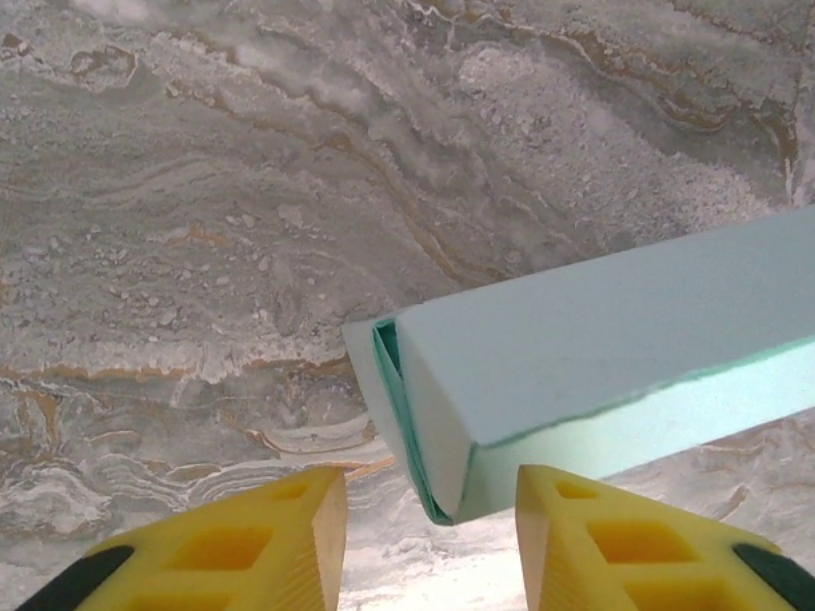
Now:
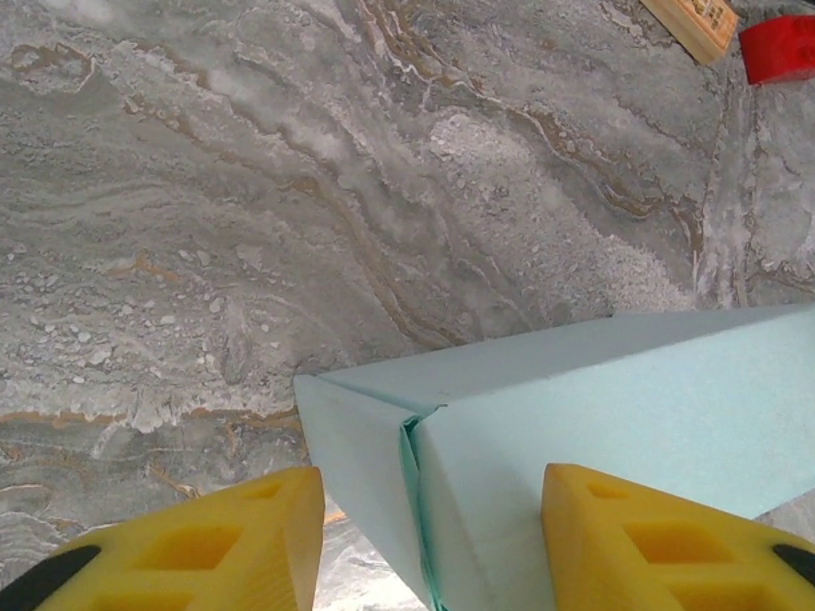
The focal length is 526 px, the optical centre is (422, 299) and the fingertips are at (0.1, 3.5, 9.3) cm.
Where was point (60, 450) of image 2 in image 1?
[144, 400]
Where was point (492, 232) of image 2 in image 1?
[536, 166]
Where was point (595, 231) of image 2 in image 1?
[656, 151]
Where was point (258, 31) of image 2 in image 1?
[277, 1]
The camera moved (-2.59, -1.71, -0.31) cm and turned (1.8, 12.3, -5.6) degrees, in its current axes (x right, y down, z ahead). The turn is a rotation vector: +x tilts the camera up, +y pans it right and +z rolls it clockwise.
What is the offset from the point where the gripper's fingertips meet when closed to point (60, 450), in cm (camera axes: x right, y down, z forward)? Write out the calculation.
In image 1: (144, 400)
Lens distortion: small
Without the rotation = (144, 400) rotated by (-1.8, -12.3, 5.6) degrees = (-36, 396)
Disparity in x = -36 - 60 = -96 px
Pixels from centre = -36 - 422 = -458 px
Depth = (focal length * move right - pixels from centre * move ahead) / disparity = (526 * (-2.59) - (-458) * (-0.31)) / (-96) = (-1362.34 - 141.98) / (-96) = -1504.32 / (-96) = 15.7 cm
Right of the camera: about -11.0 cm
Down from the camera: about 4.5 cm
Offset = (right, down, depth) - fingertips = (-11.0, 4.5, 15.7) - (0.1, 3.5, 9.3) = (-11.1, 1.0, 6.4) cm
Would closing now pinch that exact spot? no
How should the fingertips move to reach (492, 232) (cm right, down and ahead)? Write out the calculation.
In image 1: (536, 166)
Lens distortion: small
Without the rotation = (536, 166) rotated by (-1.8, -12.3, 5.6) degrees = (432, 192)
Disparity in x = 432 - 492 = -60 px
Pixels from centre = 432 - 422 = 10 px
Depth = (focal length * move right - pixels from centre * move ahead) / disparity = (526 * (-2.59) - 10 * (-0.31)) / (-60) = (-1362.34 - (-3.1)) / (-60) = -1359.24 / (-60) = 22.7 cm
Right of the camera = (x - centre x) * depth / focal length = (492 - 422) * 22.7 / 526 = 3.0 cm
Down from the camera = (y - centre y) * depth / focal length = (232 - 299) * 22.7 / 526 = -2.9 cm
Offset = (right, down, depth) - fingertips = (3.0, -2.9, 22.7) - (0.1, 3.5, 9.3) = (2.9, -6.4, 13.4) cm
Would closing now pinch that exact spot? no
